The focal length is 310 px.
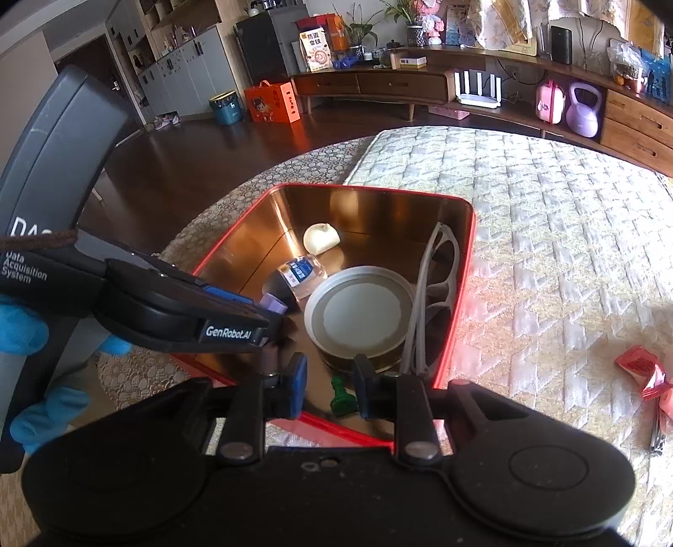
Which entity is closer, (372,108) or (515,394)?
(515,394)

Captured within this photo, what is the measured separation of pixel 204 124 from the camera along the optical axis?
9.229 ft

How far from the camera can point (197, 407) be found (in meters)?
0.073

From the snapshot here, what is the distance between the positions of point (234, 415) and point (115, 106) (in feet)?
0.323

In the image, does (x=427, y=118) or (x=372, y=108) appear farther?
(x=372, y=108)

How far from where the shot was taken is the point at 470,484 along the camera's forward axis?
0.143 feet

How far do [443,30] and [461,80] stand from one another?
358 millimetres

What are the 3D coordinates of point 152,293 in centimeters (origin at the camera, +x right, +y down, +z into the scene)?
(-5.7, 0.2, 9.0)

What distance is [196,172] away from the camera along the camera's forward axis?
1914 mm

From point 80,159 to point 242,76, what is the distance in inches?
114.45

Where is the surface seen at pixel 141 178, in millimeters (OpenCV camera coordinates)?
(-1642, -952, 2253)

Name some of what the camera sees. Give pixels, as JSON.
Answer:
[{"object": "block", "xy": [274, 303]}]

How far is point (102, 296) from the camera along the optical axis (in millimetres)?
85

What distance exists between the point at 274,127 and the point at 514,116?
1633mm

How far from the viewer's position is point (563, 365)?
0.565 feet

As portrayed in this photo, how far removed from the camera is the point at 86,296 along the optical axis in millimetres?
82

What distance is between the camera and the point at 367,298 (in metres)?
0.216

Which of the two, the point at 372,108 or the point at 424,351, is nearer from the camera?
the point at 424,351
